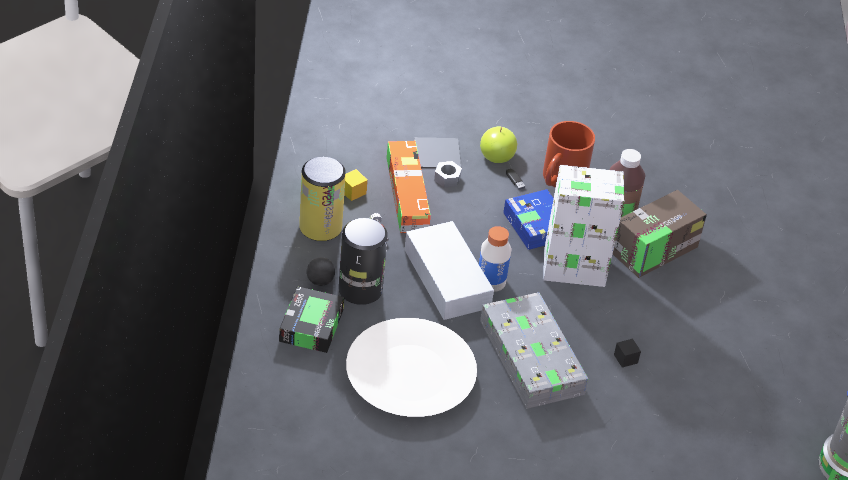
I'd like the distance from the camera to the tile located at [437, 151]. Reply in plain English.
=> The camera is separated from the tile located at [437, 151] by 9.0 feet.
Distance of the can located at [362, 261] from the lens? Reply in plain English.
=> The photo places the can located at [362, 261] at a depth of 7.9 feet.
depth from camera for the box located at [658, 233]
Reply in plain English.
=> By my estimate, the box located at [658, 233] is 8.3 feet from the camera.
